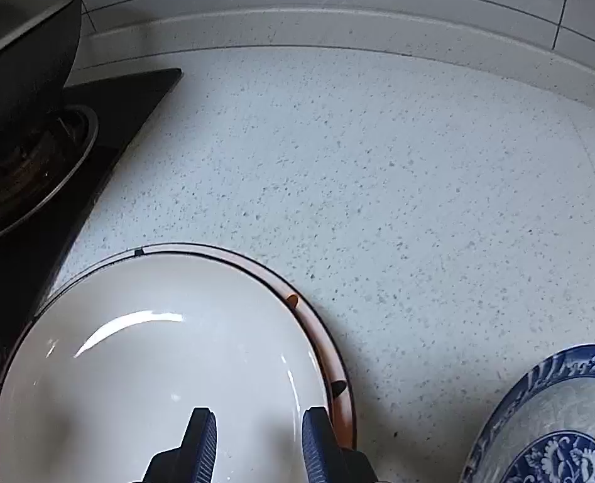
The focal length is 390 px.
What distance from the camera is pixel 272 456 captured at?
13.0 cm

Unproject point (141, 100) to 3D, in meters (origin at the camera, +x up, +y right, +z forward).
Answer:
(0.138, -0.140, 0.324)

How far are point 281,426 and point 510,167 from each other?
223 mm

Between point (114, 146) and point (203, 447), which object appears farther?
point (114, 146)

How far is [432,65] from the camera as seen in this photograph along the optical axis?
319mm

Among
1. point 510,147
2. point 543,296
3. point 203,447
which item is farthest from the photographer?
point 510,147

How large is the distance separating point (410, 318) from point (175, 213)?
145mm

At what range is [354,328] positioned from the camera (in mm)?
174

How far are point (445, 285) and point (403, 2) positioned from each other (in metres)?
0.312

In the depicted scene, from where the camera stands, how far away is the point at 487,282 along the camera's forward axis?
0.605ft

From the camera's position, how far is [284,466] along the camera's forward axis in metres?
0.126

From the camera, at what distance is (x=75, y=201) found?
25.6 centimetres

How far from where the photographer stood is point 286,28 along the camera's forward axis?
0.380m

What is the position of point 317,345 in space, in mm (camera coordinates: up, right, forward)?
(-40, 8, 148)

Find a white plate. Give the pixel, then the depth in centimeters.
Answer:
(158, 394), 15.1 centimeters

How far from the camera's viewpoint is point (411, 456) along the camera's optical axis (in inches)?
5.41

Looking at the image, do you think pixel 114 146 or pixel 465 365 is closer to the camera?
pixel 465 365

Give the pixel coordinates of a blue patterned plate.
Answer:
(578, 475)

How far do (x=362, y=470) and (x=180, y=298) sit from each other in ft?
0.384

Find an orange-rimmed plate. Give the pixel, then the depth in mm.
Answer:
[337,394], 136 mm
